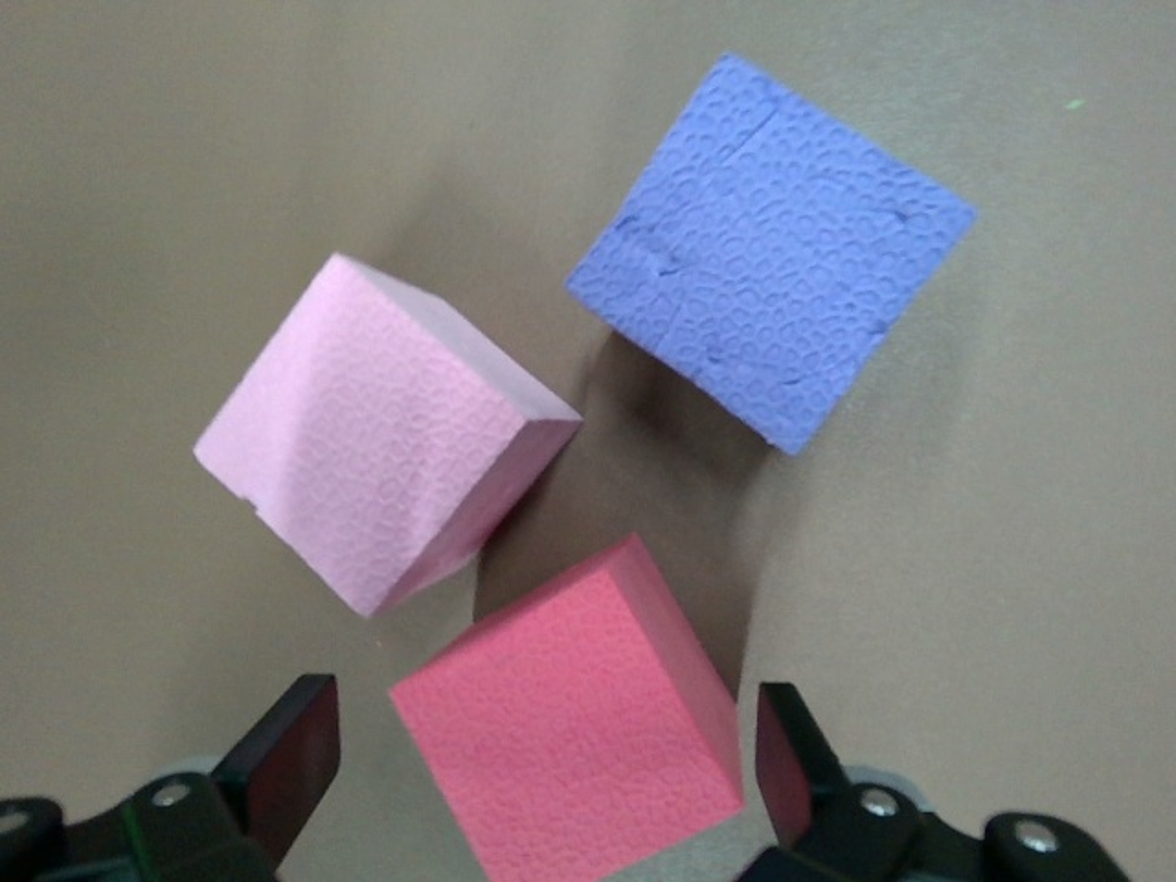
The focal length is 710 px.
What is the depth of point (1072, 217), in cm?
19.0
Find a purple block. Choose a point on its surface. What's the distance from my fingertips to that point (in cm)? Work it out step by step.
Where the fingertips would meet: pixel (549, 718), depth ≈ 16.4 cm
Purple block: pixel (772, 248), depth ≈ 14.5 cm
Forward = object depth − fingertip depth = 14.5 − 16.4 = -1.9 cm
Right of the fingertips ≈ 4.7 cm
Down from the fingertips ≈ -10.3 cm
Distance = √(forward² + right² + down²) = √((-1.9)² + 4.7² + (-10.3)²) = 11.5 cm
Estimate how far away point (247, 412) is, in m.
0.16
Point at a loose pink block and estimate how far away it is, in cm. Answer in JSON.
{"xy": [377, 432], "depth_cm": 15.9}
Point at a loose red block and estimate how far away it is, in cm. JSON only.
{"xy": [568, 737], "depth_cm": 15.6}
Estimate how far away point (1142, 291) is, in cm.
18.7
